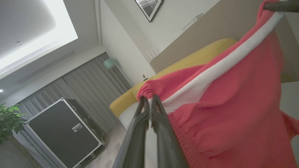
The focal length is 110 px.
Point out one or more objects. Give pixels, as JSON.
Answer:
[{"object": "bunched red waistband", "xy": [149, 89]}]

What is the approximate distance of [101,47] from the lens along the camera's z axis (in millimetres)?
3421

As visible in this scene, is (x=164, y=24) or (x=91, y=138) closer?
(x=164, y=24)

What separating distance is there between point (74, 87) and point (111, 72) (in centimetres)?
106.4

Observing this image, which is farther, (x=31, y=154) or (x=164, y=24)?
(x=31, y=154)

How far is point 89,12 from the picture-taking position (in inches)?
85.00

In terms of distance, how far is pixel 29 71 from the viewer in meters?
2.509

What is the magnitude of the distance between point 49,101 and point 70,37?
67.44 inches

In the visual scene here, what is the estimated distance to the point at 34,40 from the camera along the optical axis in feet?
6.651

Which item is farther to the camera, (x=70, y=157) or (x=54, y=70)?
(x=54, y=70)

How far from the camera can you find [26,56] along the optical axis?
2182 mm

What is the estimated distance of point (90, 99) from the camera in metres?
3.162

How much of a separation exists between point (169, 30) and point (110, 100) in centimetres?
256.5

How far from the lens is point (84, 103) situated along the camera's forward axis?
3.103 meters

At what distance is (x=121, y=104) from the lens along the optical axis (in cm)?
264.4

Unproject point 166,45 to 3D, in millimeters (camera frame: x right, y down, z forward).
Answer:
(264, -663, 1735)

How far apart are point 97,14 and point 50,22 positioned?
84.0 centimetres

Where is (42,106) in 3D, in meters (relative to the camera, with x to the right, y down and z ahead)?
(-2.688, 0.434, 2.765)
